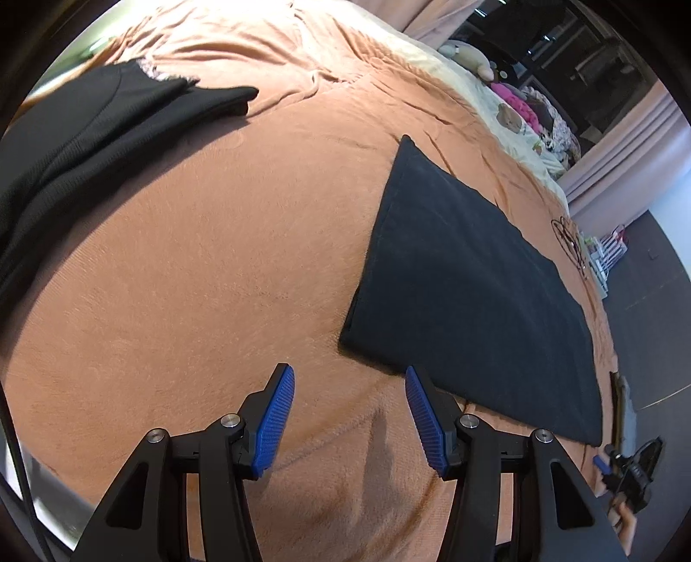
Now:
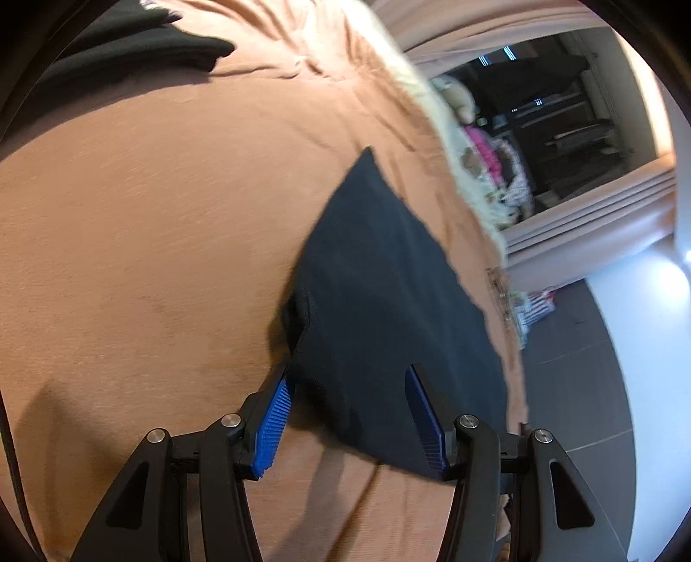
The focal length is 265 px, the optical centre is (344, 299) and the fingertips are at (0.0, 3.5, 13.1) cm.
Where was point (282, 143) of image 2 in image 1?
[330, 155]
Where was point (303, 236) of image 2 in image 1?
[370, 227]
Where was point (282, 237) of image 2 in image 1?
[353, 231]
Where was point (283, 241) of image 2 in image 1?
[355, 234]
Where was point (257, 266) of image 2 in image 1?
[339, 258]
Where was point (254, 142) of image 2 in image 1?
[304, 164]
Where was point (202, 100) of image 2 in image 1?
[251, 140]
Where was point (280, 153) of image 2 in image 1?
[331, 164]
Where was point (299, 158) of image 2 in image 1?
[348, 164]
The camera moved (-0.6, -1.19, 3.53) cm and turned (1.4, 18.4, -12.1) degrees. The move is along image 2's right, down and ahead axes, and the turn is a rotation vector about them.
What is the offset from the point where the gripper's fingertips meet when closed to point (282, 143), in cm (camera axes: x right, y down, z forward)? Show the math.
In image 1: (330, 155)
Lens distortion: too large to triangulate
Depth by eye ≈ 19.7 cm
Right of the camera ≈ -5.4 cm
Down from the camera ≈ -13.5 cm
From the fingertips = (right, down, depth) - fingertips = (-5.4, -13.5, 19.7) - (0.0, 3.5, 13.1) = (-5.4, -17.0, 6.6) cm
Would the fingertips close on that exact spot? no
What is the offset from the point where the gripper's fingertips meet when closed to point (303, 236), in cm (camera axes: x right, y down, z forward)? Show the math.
In image 1: (370, 227)
Lens distortion: small
Corrected for the turn = (370, 227) rotated by (-1.4, -18.4, 12.1) degrees = (299, 231)
Disparity in y = 231 - 236 = -5 px, too small to triangulate
Depth by eye ≈ 17.8 cm
Right of the camera ≈ -2.9 cm
Down from the camera ≈ -4.3 cm
From the fingertips = (right, down, depth) - fingertips = (-2.9, -4.3, 17.8) - (0.0, 3.5, 13.1) = (-2.9, -7.8, 4.7) cm
Would the fingertips close on that exact spot? no
